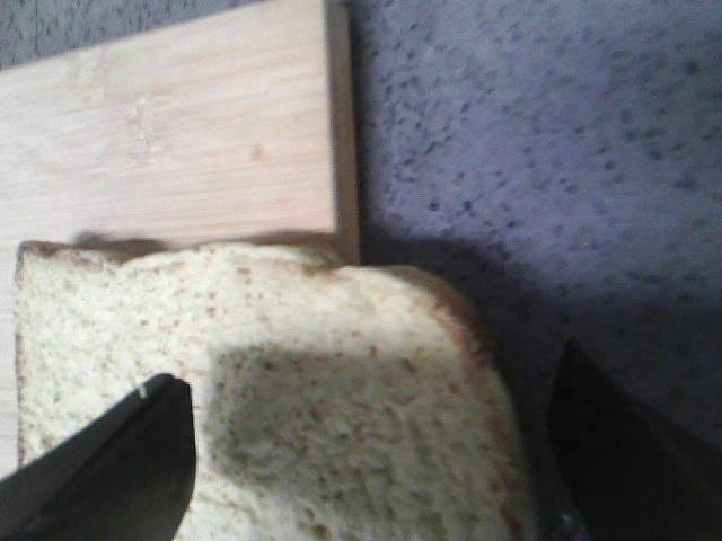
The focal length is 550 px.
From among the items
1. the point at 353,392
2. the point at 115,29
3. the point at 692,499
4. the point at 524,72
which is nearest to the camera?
the point at 692,499

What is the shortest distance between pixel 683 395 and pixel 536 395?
0.03 m

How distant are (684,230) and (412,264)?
67 mm

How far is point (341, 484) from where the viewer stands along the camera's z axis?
0.13 m

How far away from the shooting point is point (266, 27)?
15.8 cm

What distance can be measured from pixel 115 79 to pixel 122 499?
0.452ft

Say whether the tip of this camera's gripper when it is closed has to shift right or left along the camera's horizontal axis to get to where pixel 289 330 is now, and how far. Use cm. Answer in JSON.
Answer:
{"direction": "left", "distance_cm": 1.9}

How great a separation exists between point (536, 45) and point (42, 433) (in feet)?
0.58

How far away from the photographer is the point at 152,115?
17.3 centimetres

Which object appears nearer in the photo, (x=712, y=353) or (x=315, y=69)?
(x=712, y=353)

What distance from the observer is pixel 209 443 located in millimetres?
143

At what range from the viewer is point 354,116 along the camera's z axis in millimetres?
165

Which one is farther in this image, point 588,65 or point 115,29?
point 115,29

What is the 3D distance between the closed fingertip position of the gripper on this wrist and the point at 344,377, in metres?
0.01

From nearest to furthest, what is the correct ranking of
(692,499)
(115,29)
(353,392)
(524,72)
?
(692,499), (353,392), (524,72), (115,29)

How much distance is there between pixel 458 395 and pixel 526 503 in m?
0.03

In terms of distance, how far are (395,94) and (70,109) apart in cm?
10.9

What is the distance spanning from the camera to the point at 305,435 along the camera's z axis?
0.432 ft

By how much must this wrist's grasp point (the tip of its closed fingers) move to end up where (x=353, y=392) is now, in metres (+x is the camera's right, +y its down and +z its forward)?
(-0.004, -0.001, 0.010)

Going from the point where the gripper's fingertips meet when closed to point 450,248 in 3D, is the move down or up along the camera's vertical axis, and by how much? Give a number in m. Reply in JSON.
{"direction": "up", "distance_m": 0.034}

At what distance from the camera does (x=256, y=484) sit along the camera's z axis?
137 millimetres

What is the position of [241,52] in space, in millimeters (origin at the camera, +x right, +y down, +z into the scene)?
(-33, -59, 161)

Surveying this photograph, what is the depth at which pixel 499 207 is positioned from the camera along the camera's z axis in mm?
149

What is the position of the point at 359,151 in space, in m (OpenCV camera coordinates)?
(0.001, -0.031, 0.164)

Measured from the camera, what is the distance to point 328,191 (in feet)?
0.49

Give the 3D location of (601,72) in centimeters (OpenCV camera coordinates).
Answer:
(6.2, -4.7, 14.1)

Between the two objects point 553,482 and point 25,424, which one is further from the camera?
point 25,424
